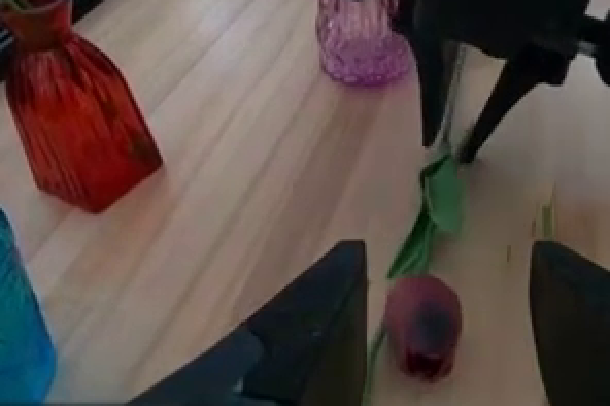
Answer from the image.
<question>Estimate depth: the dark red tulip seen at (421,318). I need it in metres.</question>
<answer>0.261 m</answer>
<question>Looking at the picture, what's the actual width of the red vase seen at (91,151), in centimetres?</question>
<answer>5.8 cm</answer>
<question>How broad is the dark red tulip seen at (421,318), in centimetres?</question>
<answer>3.1 cm</answer>
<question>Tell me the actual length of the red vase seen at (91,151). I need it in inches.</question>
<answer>4.2 in</answer>
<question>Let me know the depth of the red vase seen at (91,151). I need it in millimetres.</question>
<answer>349 mm</answer>
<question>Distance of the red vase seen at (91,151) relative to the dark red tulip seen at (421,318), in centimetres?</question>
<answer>20.2 cm</answer>
